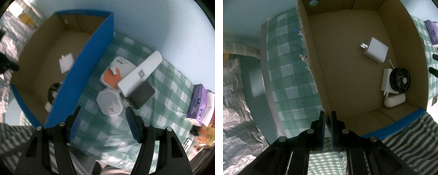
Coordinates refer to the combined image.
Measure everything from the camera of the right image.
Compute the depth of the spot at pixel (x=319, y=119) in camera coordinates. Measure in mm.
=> 97 mm
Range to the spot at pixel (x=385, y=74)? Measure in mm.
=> 199 mm
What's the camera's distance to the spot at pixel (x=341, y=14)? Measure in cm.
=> 19.2 cm
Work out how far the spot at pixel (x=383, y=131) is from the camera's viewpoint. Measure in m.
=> 0.130 m
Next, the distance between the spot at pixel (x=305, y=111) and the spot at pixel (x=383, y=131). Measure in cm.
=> 18.7 cm
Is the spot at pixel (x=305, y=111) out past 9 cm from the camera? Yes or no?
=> Yes
